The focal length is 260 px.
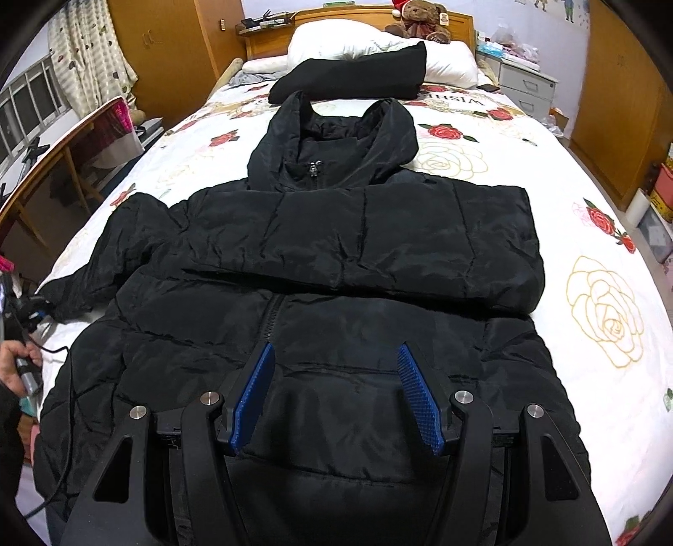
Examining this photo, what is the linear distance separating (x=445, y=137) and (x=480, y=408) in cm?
57.9

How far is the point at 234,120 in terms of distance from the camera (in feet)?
2.305

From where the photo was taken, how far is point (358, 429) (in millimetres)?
127

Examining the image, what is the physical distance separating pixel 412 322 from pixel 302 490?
133mm

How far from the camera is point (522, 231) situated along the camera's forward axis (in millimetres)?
203

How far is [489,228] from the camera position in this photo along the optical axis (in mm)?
205

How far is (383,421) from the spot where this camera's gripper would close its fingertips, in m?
0.050

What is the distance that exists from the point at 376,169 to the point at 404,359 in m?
0.261

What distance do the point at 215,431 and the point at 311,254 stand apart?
0.189 metres

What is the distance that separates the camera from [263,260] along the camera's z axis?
0.238 m

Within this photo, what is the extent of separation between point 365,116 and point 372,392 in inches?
17.44

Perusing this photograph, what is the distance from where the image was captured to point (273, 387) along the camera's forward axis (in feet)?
0.511

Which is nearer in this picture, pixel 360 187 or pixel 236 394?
pixel 236 394

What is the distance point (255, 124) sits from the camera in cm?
62.5

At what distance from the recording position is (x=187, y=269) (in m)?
0.242

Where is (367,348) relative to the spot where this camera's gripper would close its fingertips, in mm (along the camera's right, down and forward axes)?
(21, 8, 41)

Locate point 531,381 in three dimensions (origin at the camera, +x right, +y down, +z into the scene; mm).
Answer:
(133, 68, 128)

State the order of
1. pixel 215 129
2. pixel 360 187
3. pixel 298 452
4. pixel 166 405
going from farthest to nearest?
pixel 215 129 > pixel 360 187 > pixel 166 405 > pixel 298 452

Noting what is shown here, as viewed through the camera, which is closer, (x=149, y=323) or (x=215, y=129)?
(x=149, y=323)

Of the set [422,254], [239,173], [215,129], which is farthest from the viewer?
[215,129]

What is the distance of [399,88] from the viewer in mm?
625

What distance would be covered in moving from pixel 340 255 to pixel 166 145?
36.46 inches

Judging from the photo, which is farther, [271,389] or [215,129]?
[215,129]

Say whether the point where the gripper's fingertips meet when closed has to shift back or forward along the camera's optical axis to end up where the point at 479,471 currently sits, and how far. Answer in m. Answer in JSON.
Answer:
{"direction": "back", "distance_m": 0.086}

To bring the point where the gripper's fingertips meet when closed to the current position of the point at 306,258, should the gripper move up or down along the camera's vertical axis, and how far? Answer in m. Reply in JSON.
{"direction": "up", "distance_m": 0.059}

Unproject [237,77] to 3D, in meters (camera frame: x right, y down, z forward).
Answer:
(-0.549, -1.149, 1.030)

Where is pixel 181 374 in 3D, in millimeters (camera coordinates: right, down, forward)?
(-118, 71, 164)
